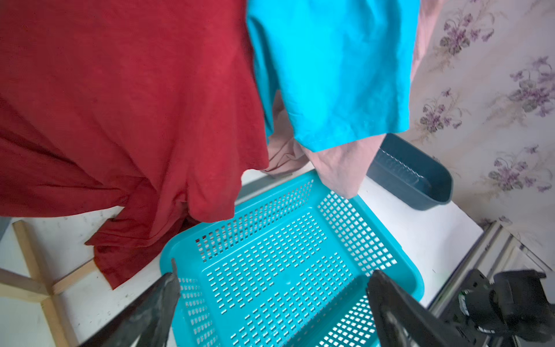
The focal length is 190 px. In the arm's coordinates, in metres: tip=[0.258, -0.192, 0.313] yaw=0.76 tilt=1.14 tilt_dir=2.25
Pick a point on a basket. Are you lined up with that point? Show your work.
Basket: at (274, 269)
Where the gripper would land if it went straight down: (243, 318)
Offset right in the image ≈ 0.055 m
Offset up in the image ≈ 0.075 m
Image right, in the arm's axes = (cos(yaw), sin(yaw)) = (cos(0.76), sin(0.76)) = (0.725, 0.689)
Image up, in the arm's axes = (-sin(yaw), cos(yaw)) = (-0.689, 0.725)
Move = offset right * image right + offset up * image up = 0.055 * (0.725, 0.689) + 0.075 * (-0.689, 0.725) = (-0.012, 0.092) m
Target = tip + move = (0.258, -0.192) + (-0.012, 0.092) = (0.246, -0.100) m
Distance to move = sqrt((-0.012)^2 + 0.092^2) = 0.093 m
Lined up (within 0.02 m)? 0.093 >= 0.02, so no
